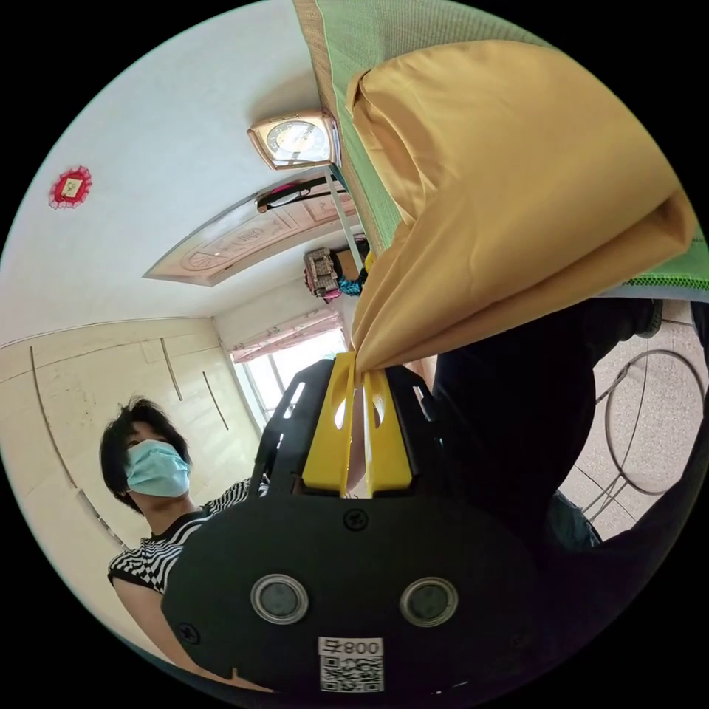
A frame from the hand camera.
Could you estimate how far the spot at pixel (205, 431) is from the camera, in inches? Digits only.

100.2

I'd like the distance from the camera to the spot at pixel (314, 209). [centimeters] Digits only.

147.0

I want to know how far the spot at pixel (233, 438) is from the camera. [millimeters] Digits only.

3019

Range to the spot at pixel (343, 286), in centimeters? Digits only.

234.7

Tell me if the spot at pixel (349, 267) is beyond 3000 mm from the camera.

No

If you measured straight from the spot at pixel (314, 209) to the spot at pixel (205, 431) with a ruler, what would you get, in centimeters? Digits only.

322.3

